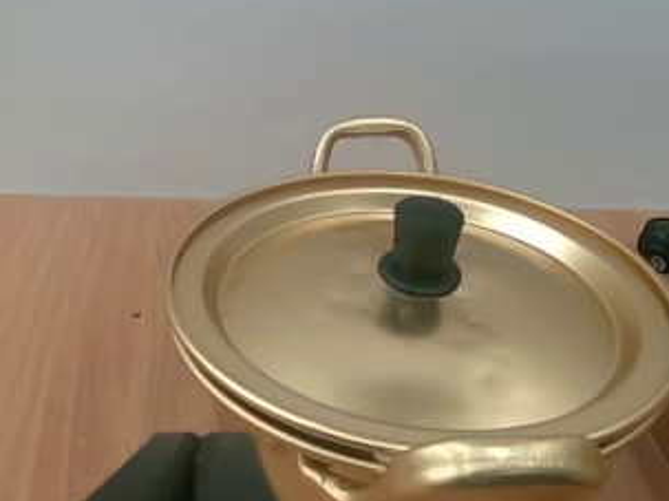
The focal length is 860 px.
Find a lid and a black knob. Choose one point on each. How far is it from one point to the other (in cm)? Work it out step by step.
Lid: pixel (372, 316), depth ≈ 27.0 cm
Black knob: pixel (420, 268), depth ≈ 28.0 cm
Gap in the image plane ≈ 2.2 cm
Depth gap = 28.0 - 27.0 = 1.0 cm
Total distance = √(gap in the image plane² + depth gap²) = √(2.2² + 1.0²) = 2.4 cm
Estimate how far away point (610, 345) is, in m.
0.274
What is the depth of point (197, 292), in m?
0.280
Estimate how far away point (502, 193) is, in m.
0.351
